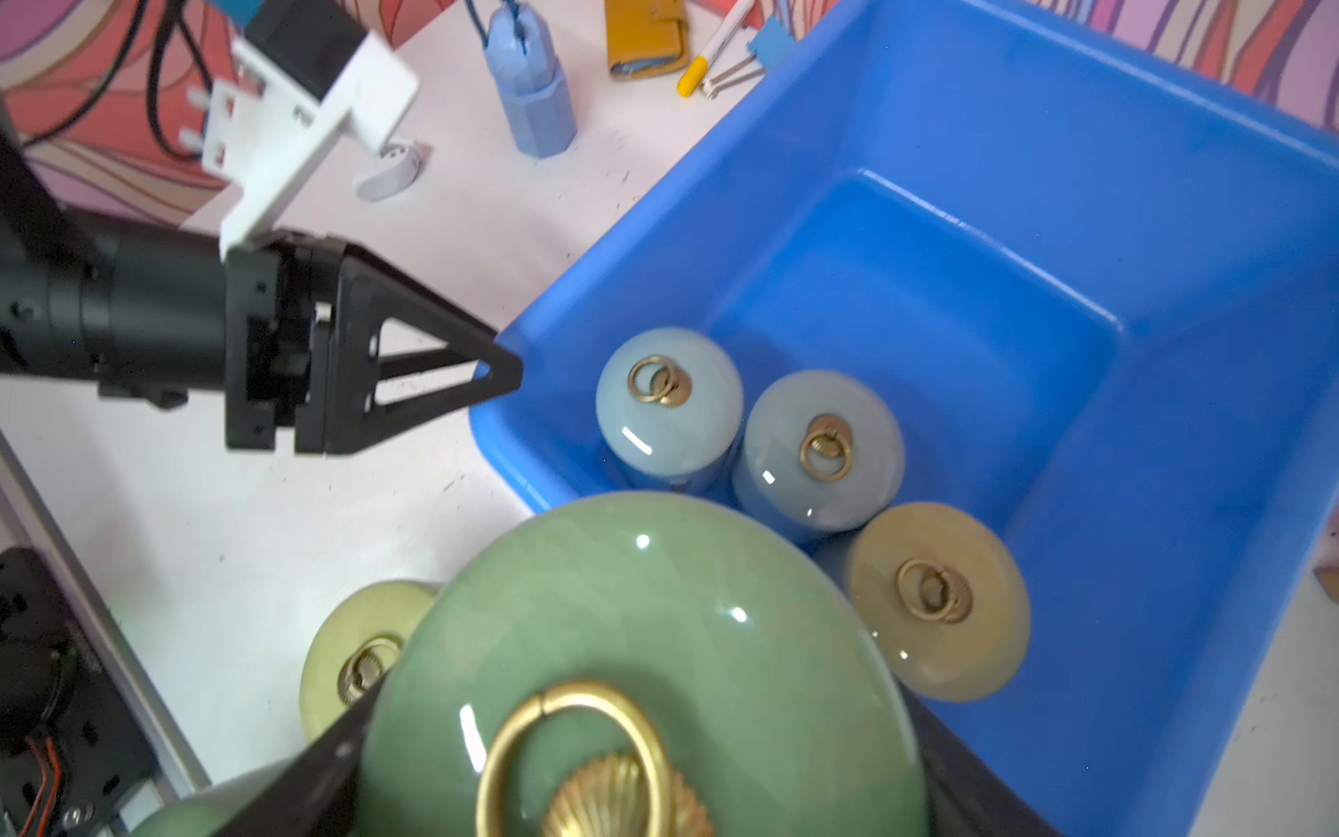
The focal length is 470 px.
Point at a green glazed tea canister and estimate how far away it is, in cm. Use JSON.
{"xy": [639, 675], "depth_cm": 5.8}
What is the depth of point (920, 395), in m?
0.341
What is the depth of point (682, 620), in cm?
6.1
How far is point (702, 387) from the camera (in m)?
0.253
